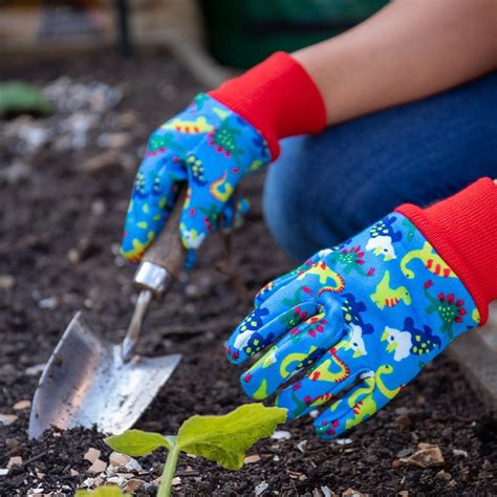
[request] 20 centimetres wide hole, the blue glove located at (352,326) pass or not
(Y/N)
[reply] Y
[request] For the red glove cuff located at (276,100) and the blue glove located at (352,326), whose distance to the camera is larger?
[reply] the red glove cuff
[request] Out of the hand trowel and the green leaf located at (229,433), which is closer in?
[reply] the green leaf
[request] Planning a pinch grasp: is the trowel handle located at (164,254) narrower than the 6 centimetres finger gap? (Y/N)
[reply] Y
